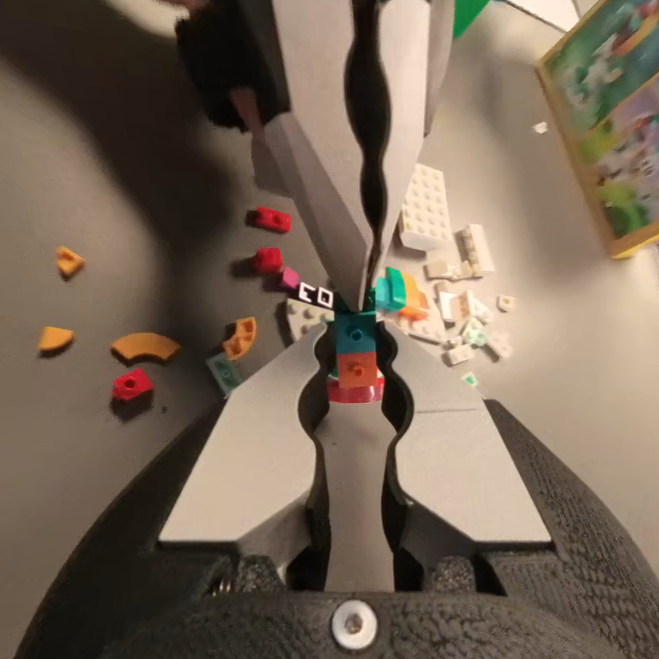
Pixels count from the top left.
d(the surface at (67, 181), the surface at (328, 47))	111 millimeters
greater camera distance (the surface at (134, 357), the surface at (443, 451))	the surface at (134, 357)
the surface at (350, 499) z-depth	157 millimeters
